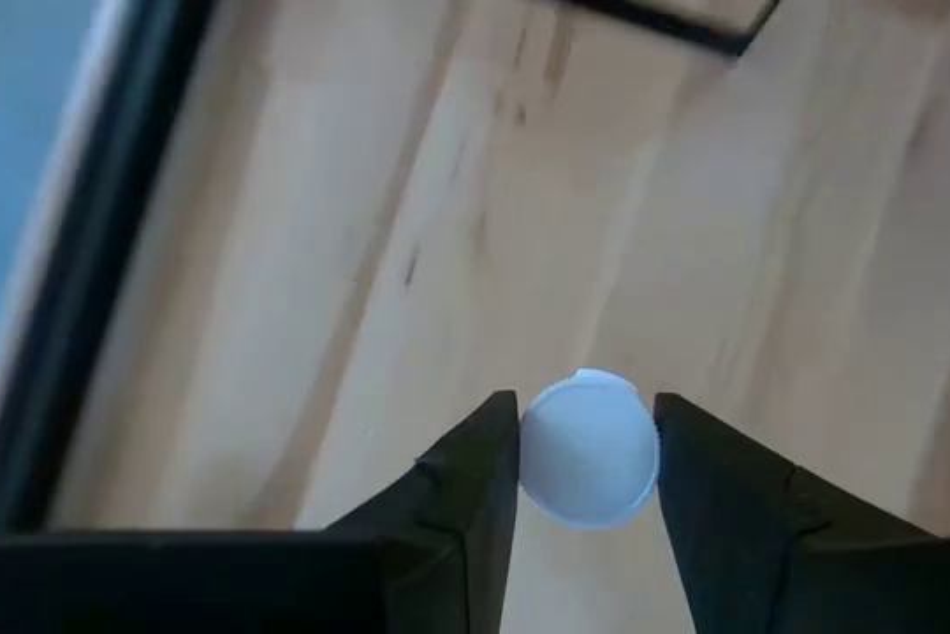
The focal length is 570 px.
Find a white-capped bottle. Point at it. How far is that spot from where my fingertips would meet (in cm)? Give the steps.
Where the fingertips would meet: pixel (596, 421), depth ≈ 11.0 cm
White-capped bottle: pixel (590, 448), depth ≈ 9.5 cm
Ahead = object depth - fingertip depth = 9.5 - 11.0 = -1.5 cm
Right of the fingertips ≈ -0.2 cm
Down from the fingertips ≈ 0.2 cm
Total distance = √(ahead² + right² + down²) = √((-1.5)² + (-0.2)² + 0.2²) = 1.5 cm
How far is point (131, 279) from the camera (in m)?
0.226
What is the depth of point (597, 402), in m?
0.096
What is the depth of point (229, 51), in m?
0.227
